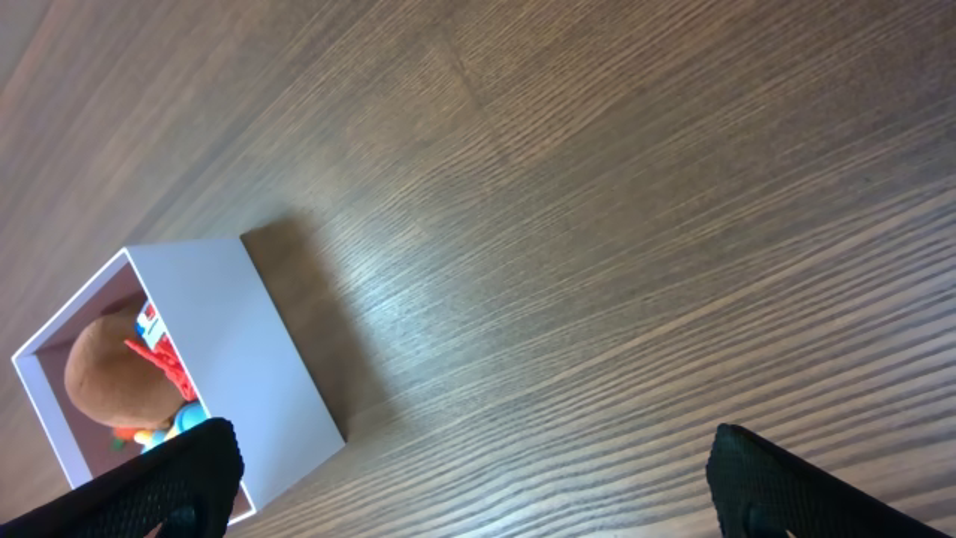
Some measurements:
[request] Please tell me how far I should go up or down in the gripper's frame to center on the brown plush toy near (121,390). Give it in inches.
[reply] 6.4 in down
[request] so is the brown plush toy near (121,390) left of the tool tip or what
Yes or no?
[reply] yes
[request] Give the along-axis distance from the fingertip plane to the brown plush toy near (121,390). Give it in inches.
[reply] about 8.4 in
